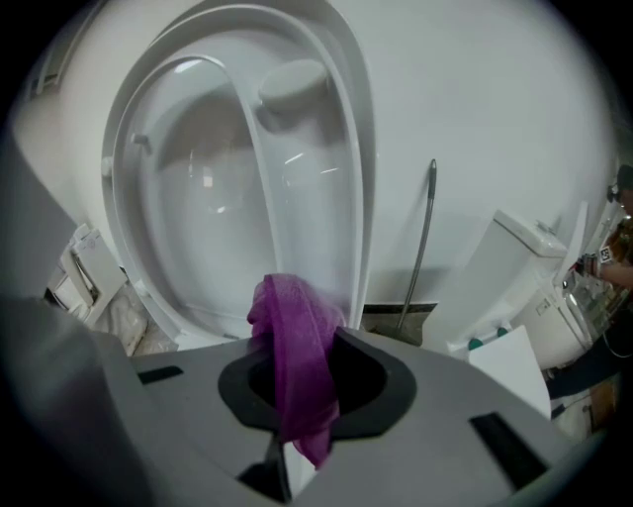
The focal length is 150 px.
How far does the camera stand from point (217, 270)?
221 millimetres

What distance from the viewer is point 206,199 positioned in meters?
0.166

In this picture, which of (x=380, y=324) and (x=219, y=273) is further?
(x=380, y=324)

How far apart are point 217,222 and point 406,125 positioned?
0.534m

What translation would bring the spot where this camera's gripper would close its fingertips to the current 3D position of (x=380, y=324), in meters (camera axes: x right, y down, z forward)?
(0.348, 0.347, 0.651)

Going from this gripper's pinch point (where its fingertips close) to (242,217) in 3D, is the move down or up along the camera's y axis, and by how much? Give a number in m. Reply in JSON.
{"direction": "up", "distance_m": 0.098}

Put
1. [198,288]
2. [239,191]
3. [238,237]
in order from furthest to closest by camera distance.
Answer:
[198,288], [238,237], [239,191]

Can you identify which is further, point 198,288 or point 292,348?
point 198,288

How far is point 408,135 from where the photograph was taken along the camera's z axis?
13.23 inches

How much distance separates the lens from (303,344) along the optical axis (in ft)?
0.232

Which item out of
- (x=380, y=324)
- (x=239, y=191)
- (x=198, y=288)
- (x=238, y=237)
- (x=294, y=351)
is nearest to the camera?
(x=294, y=351)

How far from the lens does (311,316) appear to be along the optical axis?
0.083 metres

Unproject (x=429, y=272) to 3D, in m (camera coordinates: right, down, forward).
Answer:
(0.534, 0.097, 0.626)

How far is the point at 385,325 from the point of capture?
74.4 centimetres

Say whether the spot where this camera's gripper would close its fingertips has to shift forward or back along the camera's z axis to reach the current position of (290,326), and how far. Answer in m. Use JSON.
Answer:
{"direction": "back", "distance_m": 0.031}

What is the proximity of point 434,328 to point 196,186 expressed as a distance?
2.164ft

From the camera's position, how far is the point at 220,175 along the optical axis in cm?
15.3

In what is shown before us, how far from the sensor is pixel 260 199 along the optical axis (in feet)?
0.549

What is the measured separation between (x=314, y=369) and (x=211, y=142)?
24.0 cm

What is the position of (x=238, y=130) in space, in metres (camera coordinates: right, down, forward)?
(-0.090, -0.137, 0.127)

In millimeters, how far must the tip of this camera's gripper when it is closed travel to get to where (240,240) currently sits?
151

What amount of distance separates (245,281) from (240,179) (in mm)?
154

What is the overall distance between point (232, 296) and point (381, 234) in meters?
0.517

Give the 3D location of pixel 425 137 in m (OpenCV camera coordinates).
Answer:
(0.322, -0.350, 0.328)

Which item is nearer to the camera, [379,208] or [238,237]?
[238,237]

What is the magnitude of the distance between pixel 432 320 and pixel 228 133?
2.114 ft

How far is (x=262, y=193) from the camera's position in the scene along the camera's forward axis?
16.4cm
